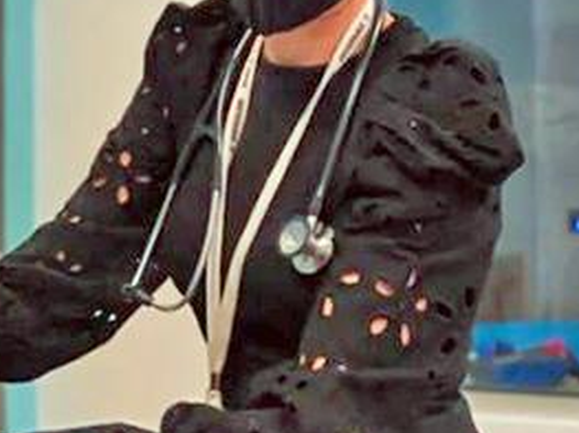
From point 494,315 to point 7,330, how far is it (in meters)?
1.98

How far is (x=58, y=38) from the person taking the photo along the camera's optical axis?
3528 millimetres

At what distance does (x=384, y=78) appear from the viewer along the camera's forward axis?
1.40 meters

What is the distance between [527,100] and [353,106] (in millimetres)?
1969

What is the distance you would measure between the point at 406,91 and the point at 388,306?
21 cm

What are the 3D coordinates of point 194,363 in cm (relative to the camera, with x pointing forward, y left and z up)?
(336, 21, -32)

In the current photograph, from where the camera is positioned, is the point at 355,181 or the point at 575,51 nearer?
the point at 355,181

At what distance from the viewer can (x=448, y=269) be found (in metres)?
1.30

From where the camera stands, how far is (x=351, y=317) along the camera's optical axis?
1.25m

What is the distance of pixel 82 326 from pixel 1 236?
195cm

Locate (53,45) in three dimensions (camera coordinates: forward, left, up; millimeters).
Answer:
(3531, 542, 395)

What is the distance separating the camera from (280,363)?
4.61ft

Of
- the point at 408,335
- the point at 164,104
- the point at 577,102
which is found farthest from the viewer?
the point at 577,102

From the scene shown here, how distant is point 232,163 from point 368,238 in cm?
21

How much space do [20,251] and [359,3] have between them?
413 mm

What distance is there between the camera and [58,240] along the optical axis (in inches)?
60.5

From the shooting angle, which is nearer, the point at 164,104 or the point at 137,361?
the point at 164,104

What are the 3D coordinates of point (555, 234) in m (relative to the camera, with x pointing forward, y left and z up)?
(3.31, -0.55, -0.04)

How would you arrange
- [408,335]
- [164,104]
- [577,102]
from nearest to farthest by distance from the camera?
[408,335], [164,104], [577,102]

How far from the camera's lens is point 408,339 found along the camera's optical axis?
127 cm

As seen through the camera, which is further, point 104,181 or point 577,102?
point 577,102

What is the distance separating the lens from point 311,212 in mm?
1364

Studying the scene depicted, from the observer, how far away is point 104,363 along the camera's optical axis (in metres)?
3.45
